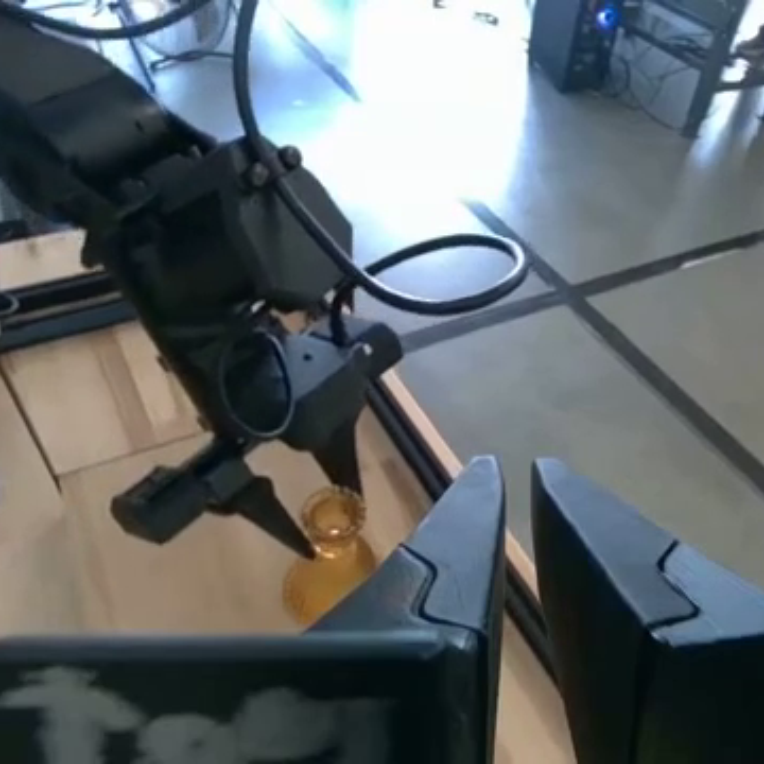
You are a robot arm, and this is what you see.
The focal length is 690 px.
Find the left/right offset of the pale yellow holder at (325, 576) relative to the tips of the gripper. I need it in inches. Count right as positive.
-4.0
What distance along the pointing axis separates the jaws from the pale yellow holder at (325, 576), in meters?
0.278
